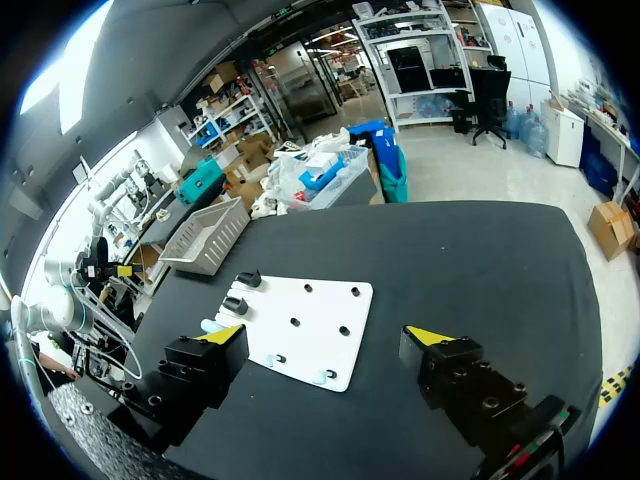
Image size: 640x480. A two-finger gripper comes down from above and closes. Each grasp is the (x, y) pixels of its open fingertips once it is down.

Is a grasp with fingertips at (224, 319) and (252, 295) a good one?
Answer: Yes

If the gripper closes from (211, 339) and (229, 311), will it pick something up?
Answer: No

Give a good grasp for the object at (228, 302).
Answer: [[234, 319], [245, 297]]

